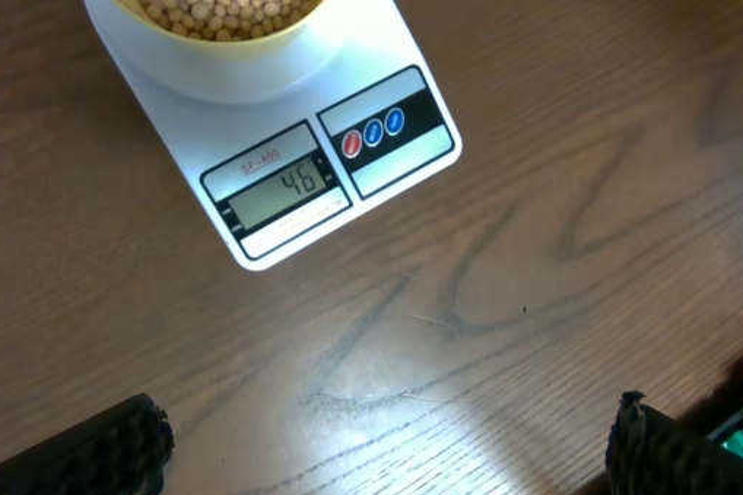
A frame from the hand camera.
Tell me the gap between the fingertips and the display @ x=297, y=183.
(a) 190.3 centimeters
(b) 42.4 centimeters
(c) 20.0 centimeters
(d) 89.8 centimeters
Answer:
c
